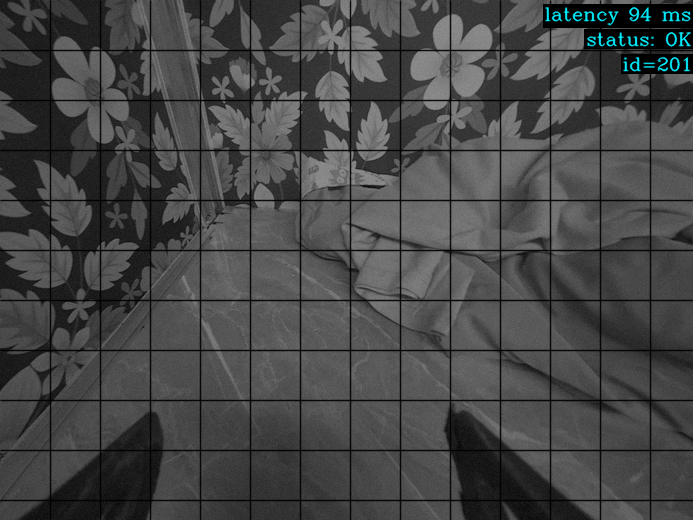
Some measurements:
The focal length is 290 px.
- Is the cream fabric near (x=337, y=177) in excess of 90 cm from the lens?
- no
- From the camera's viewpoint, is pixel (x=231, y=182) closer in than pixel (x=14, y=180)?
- no
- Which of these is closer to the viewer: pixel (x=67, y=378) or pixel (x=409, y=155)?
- The nearer one is pixel (x=67, y=378).
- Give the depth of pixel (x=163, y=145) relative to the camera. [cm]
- Roughly 38.4 cm.
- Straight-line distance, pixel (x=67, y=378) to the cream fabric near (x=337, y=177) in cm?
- The distance is about 37.0 cm.
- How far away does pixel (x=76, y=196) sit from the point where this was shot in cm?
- It's roughly 26.6 cm from the lens.
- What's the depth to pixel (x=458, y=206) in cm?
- 31.1 cm from the camera.
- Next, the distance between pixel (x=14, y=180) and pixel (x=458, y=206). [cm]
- It comes to 40.7 cm.
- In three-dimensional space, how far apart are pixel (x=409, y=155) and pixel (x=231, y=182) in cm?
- My estimate is 29.3 cm.
